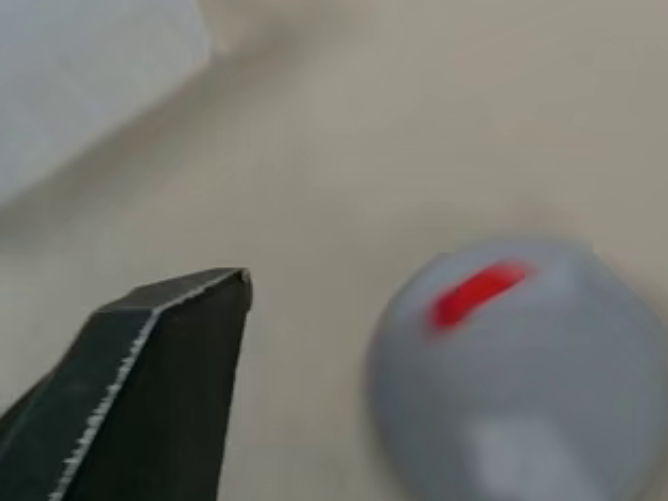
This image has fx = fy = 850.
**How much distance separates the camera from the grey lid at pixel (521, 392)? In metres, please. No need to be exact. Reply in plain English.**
Along the camera's viewing axis, the grey lid at pixel (521, 392) is 0.16 meters out.

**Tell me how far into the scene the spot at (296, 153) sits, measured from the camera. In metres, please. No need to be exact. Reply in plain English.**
The camera sees the spot at (296, 153) at a depth of 0.21 meters.

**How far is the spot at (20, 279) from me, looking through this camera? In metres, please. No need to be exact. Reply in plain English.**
The distance from the camera to the spot at (20, 279) is 0.20 meters.

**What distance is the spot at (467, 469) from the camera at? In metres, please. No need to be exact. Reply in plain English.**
The spot at (467, 469) appears at a camera distance of 0.16 meters.

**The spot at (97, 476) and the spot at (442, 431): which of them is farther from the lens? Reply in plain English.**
Comparing the spot at (97, 476) with the spot at (442, 431), the object at greater depth is the spot at (442, 431).

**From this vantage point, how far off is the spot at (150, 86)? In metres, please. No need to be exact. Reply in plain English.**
The spot at (150, 86) has a depth from the camera of 0.22 meters.

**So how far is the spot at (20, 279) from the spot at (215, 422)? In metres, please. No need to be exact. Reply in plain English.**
The Euclidean distance from the spot at (20, 279) to the spot at (215, 422) measures 0.13 meters.

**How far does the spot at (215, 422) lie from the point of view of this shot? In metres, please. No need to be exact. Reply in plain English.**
Relative to the camera, the spot at (215, 422) sits at a depth of 0.09 meters.

